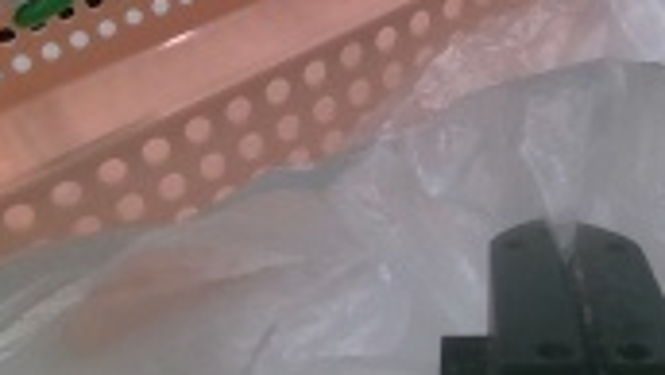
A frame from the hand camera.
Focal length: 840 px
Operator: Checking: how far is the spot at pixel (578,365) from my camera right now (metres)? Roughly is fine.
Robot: 0.08 m
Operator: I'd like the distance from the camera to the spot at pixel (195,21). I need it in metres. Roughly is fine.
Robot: 0.49 m
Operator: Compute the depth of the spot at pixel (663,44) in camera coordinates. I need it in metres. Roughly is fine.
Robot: 0.30 m
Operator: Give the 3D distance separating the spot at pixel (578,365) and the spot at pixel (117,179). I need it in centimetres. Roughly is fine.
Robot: 22 cm
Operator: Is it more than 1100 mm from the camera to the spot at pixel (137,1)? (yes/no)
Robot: No
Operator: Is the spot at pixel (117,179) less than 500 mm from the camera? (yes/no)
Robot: Yes
